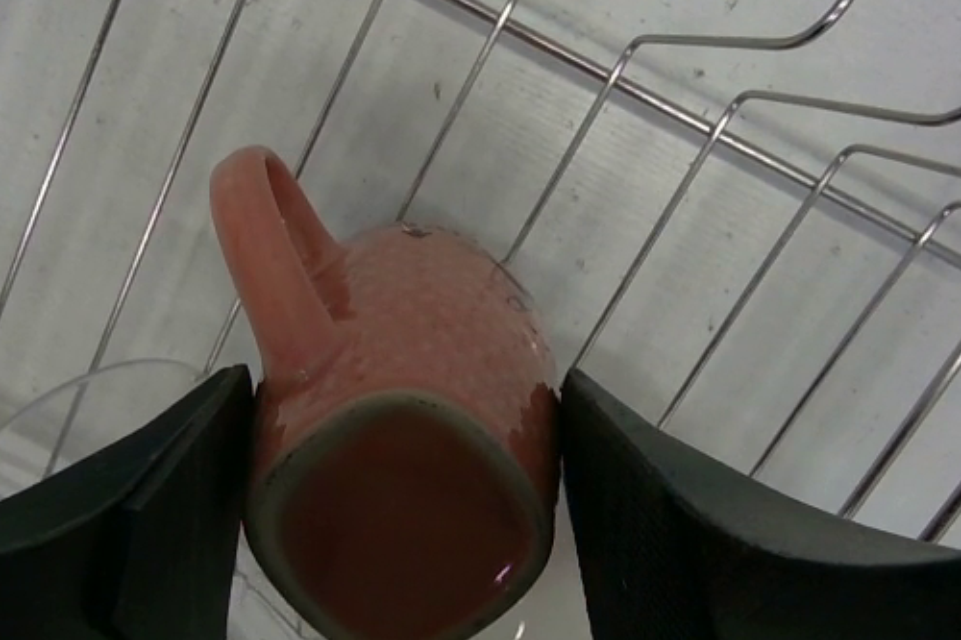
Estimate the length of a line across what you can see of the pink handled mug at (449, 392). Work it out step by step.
Actual size ~ 5.3 cm
Edges: (258, 413), (554, 382)
Size in pixels = sqrt((554 - 258)**2 + (413 - 382)**2) = 298 px
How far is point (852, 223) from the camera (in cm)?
21.6
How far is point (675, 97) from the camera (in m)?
0.211
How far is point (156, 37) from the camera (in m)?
0.216
